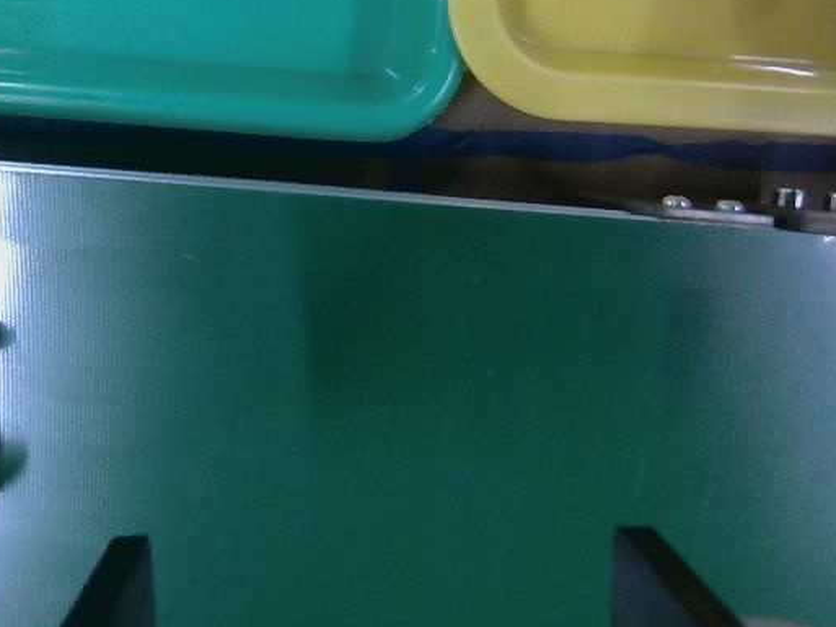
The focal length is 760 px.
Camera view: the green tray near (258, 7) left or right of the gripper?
left
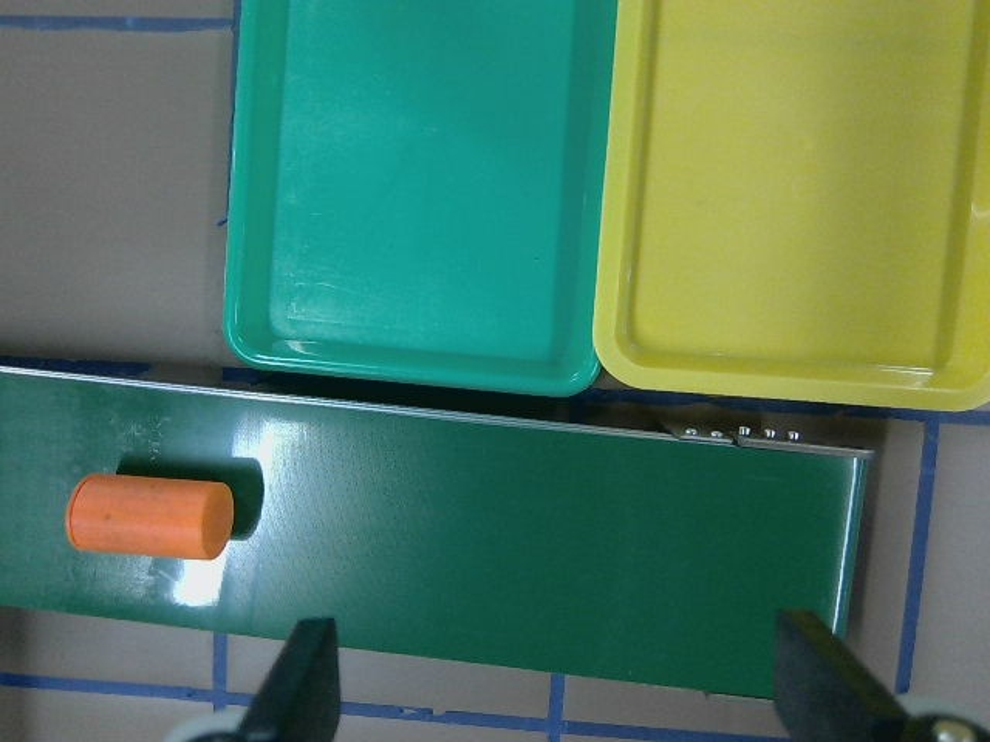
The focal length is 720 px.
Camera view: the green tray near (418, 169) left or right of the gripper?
left
